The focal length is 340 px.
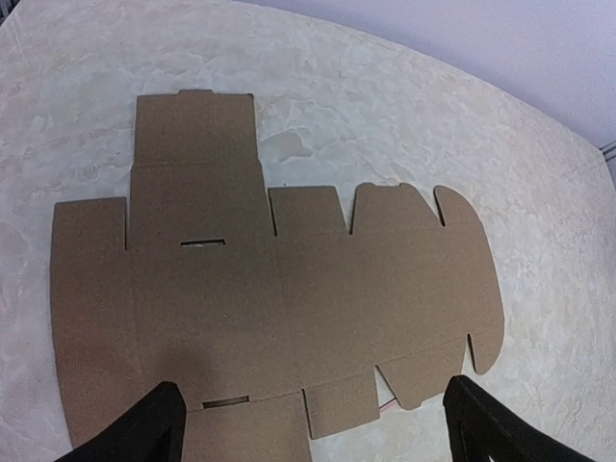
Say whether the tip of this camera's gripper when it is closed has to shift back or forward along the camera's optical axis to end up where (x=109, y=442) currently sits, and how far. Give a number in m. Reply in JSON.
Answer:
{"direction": "back", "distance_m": 0.037}

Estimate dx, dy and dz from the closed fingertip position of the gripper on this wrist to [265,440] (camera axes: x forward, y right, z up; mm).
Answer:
(105, -31, -90)

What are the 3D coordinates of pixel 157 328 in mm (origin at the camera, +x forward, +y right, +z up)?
(200, -98, -63)

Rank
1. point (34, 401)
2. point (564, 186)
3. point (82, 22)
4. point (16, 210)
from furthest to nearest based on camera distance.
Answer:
point (564, 186)
point (82, 22)
point (16, 210)
point (34, 401)

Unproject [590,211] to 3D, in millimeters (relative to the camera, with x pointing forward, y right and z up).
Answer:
(456, 496, 36)

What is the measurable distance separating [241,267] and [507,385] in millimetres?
284

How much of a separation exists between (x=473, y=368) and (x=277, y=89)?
31.2 cm

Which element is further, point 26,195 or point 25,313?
point 26,195

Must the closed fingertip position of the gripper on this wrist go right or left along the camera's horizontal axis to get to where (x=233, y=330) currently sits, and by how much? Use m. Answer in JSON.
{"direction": "left", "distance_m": 0.052}

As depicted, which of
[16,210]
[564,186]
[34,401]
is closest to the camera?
[34,401]

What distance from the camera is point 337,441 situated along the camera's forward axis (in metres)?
0.21

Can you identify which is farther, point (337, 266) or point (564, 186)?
point (564, 186)

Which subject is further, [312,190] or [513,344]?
[513,344]

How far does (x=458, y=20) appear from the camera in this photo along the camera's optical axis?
0.35 m

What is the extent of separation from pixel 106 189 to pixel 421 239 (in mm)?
261

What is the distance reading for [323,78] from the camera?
1.033 feet

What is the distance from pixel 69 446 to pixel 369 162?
0.33m

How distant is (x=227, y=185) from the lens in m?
0.25

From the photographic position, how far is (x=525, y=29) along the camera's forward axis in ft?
1.15

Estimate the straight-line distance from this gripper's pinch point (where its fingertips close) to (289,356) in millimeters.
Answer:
135

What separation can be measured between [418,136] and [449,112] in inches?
3.18

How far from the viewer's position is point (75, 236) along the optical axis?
0.20 m

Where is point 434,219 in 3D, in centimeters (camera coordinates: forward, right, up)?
(30.5, 11.8, 1.1)

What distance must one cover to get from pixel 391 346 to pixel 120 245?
21.3 centimetres

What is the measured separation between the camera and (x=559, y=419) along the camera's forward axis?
29.4 cm

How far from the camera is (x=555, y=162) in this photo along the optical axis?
0.45m

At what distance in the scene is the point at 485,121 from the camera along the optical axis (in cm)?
39.6
